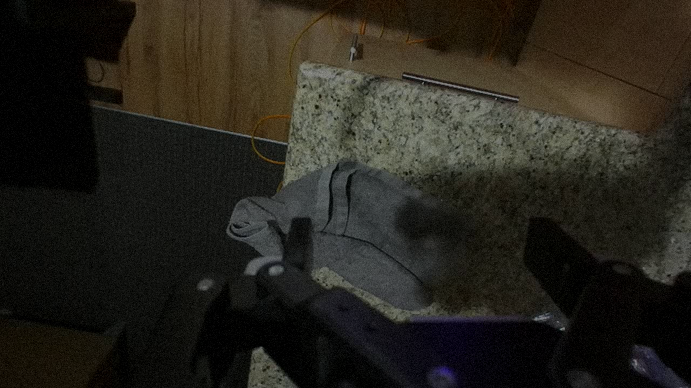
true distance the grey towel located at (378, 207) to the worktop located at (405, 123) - 0.15 m.
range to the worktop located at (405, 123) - 0.61 m.
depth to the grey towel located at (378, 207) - 0.66 m.
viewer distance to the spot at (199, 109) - 1.54 m.
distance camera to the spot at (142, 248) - 1.78 m.
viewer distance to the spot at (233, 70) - 1.47 m.
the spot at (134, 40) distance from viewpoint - 1.43 m.
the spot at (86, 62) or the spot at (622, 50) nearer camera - The spot at (622, 50).
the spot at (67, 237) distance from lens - 1.78 m.
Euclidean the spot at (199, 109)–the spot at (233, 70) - 0.21 m.
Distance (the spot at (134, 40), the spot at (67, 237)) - 0.96 m.
